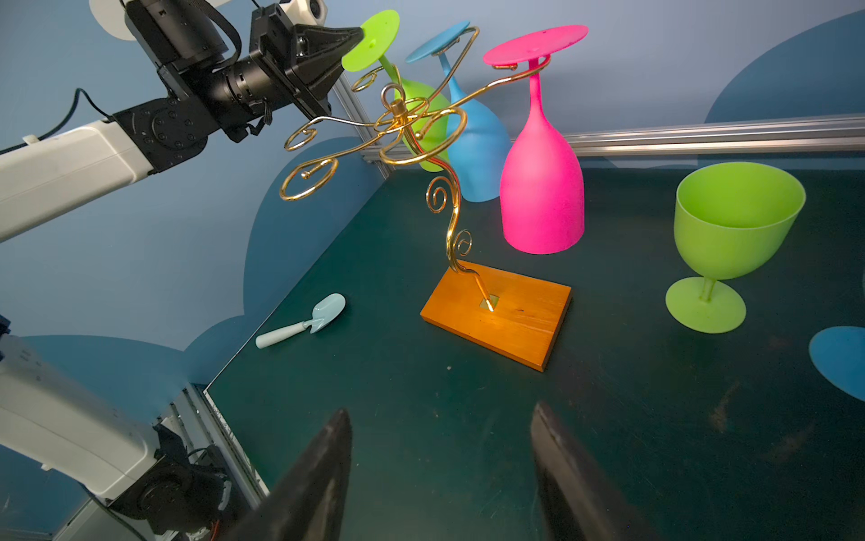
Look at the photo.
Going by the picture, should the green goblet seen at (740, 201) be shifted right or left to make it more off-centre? right
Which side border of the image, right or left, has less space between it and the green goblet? right
